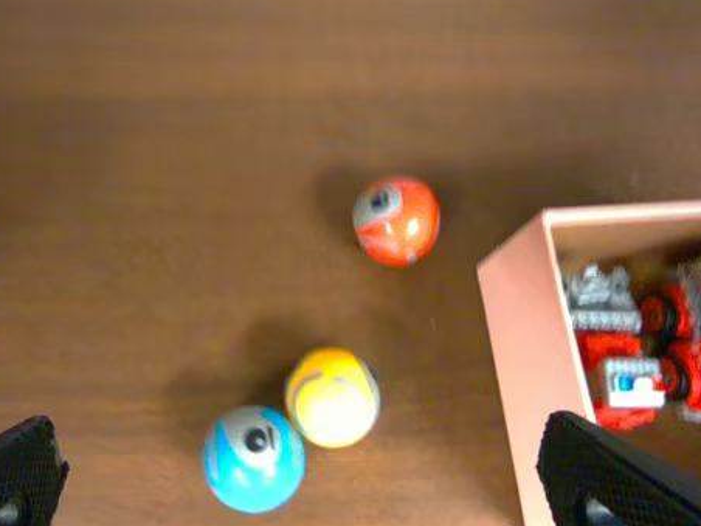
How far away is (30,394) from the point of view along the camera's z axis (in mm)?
317

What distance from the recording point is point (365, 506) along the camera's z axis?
1.061ft

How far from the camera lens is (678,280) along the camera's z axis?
0.386 metres

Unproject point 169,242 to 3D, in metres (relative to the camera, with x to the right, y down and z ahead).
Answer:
(-0.134, -0.015, 0.363)

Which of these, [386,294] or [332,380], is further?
[386,294]

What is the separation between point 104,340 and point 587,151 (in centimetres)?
40.5

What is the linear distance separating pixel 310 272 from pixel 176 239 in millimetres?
103

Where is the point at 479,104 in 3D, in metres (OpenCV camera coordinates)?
(0.108, -0.134, 0.436)

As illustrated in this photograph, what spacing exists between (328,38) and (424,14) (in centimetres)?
9.3

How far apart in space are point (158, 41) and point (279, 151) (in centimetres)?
14.9

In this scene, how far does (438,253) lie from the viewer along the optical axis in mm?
387

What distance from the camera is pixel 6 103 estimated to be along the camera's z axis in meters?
0.382

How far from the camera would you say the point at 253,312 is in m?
0.355

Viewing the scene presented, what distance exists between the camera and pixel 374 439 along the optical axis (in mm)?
337

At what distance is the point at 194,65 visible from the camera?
0.414 meters

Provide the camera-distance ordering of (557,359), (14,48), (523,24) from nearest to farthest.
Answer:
(557,359) < (14,48) < (523,24)

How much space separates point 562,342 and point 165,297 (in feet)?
0.839

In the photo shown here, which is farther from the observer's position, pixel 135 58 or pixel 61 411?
pixel 135 58

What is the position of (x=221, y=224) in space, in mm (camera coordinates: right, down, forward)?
(-98, -29, 373)

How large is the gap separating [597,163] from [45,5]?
1.609 feet

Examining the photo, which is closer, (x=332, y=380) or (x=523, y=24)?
(x=332, y=380)

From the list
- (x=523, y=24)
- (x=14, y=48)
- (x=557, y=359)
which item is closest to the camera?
(x=557, y=359)

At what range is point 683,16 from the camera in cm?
49.5
